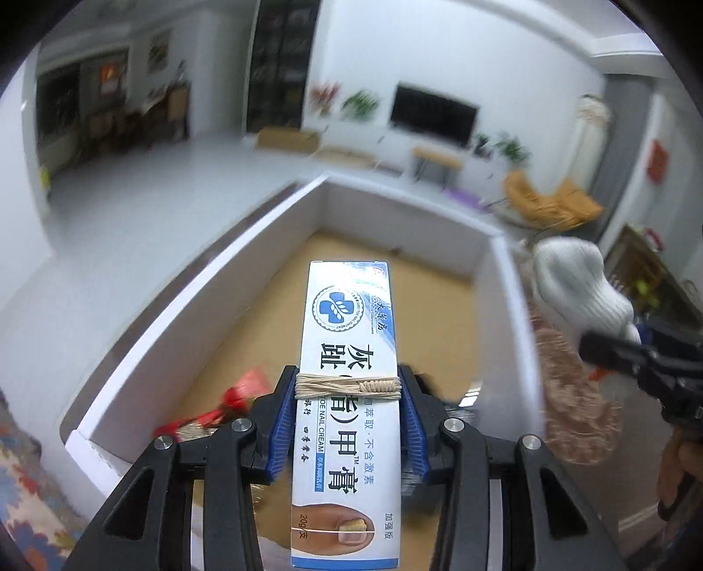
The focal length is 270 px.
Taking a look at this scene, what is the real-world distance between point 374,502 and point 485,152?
3.129 metres

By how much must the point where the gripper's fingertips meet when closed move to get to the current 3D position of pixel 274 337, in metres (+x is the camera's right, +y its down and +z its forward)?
(-0.076, 0.000, 0.160)

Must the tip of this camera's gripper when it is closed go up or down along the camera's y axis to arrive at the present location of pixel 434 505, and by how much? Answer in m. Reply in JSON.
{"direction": "down", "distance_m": 0.146}

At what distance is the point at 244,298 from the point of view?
0.292m

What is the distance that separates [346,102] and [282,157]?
94.7cm

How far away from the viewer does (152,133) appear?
2.477 meters

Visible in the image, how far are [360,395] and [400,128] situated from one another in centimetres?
303.9

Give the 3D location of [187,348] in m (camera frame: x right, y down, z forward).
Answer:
(-0.140, 0.039, 0.213)

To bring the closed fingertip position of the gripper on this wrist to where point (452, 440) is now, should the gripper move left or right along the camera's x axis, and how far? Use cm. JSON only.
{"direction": "right", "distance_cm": 3.4}

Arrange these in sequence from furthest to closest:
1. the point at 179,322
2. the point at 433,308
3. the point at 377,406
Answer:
1. the point at 433,308
2. the point at 179,322
3. the point at 377,406

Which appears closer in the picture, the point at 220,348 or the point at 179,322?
the point at 179,322

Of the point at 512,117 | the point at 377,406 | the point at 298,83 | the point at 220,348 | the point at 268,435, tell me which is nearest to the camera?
the point at 268,435

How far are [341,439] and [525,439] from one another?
66 millimetres

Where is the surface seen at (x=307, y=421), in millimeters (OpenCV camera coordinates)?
(-14, 45, 97)

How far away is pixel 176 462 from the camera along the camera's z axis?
0.061 m

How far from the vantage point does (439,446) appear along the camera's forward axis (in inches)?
2.86

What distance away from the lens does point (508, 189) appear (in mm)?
1694

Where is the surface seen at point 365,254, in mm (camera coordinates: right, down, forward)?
(33, -80, 420)

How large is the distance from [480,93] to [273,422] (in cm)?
316.7

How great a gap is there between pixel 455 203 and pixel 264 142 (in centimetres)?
203.8

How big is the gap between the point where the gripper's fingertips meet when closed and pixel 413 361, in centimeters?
18.7

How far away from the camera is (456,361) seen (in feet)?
0.995

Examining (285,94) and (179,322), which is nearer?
(179,322)

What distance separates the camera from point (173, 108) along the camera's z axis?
2.403 m

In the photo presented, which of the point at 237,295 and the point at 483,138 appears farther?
the point at 483,138

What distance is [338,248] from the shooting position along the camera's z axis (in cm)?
41.9

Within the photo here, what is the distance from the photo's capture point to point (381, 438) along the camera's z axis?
0.094 metres
